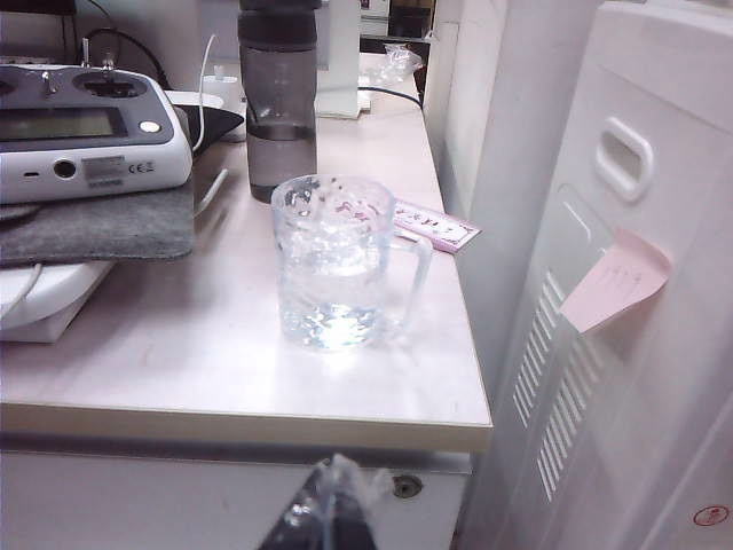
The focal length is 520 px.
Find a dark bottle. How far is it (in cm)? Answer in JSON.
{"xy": [276, 28], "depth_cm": 44.9}
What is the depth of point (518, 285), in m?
0.606
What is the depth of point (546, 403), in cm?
50.2
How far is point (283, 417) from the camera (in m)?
0.305
